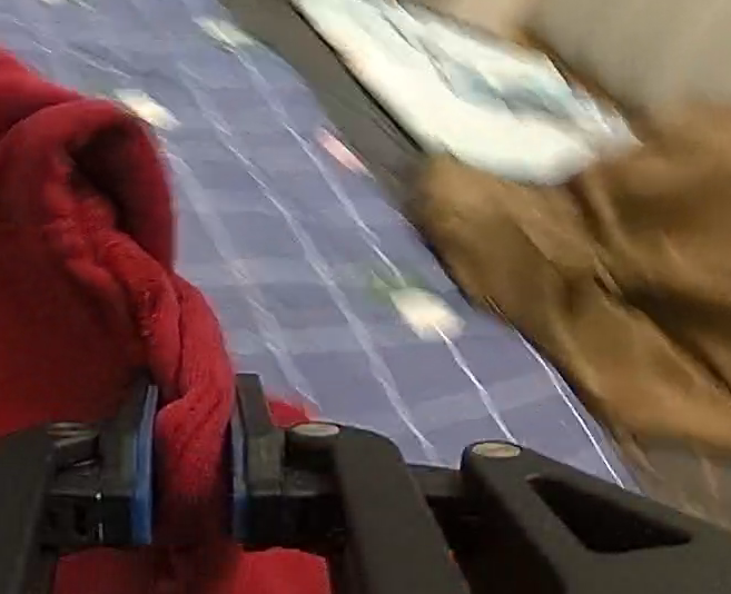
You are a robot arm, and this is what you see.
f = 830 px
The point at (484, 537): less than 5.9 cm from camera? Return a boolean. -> false
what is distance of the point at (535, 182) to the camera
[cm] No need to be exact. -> 104 cm
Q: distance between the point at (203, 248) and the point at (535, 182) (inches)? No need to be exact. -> 24 in
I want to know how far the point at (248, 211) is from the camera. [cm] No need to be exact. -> 58 cm
